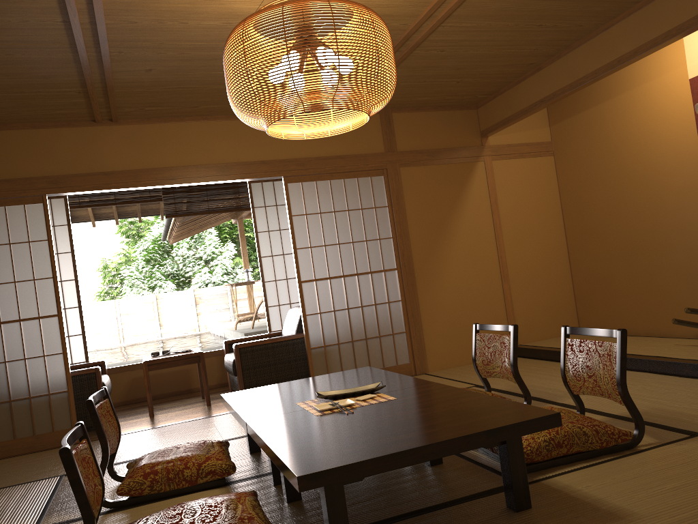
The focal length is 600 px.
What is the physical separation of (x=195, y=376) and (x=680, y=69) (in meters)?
5.39

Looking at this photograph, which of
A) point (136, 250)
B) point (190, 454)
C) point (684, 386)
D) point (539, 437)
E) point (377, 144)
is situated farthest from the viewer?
point (136, 250)

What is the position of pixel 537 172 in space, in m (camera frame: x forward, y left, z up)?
(6.16, -1.92, 1.03)

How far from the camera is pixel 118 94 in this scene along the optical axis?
434cm

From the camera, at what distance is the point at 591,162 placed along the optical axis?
575 cm

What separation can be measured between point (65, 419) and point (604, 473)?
6506 millimetres

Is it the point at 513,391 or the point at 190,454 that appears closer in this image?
the point at 190,454

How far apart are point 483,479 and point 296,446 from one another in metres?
0.91

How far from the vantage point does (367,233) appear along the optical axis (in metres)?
9.16

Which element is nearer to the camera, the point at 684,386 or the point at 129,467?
the point at 129,467

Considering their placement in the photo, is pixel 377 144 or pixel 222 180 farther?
pixel 377 144

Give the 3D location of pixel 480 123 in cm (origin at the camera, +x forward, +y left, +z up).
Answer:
(595, -130, 148)

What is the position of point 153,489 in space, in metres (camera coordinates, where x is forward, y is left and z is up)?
(2.96, 0.96, -1.05)

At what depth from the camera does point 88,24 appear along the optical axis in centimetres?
325

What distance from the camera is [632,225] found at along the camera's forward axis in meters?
5.38

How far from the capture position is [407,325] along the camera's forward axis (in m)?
5.61

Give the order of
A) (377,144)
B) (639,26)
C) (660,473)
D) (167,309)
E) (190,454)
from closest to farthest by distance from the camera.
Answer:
(660,473)
(190,454)
(639,26)
(377,144)
(167,309)

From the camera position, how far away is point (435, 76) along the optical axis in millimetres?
4919

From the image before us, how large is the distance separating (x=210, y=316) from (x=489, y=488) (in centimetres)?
1070

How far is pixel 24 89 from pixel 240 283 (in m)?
6.70

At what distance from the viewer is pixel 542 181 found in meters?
6.18

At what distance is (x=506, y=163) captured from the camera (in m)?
6.05

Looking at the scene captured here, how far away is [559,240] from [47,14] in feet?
16.2
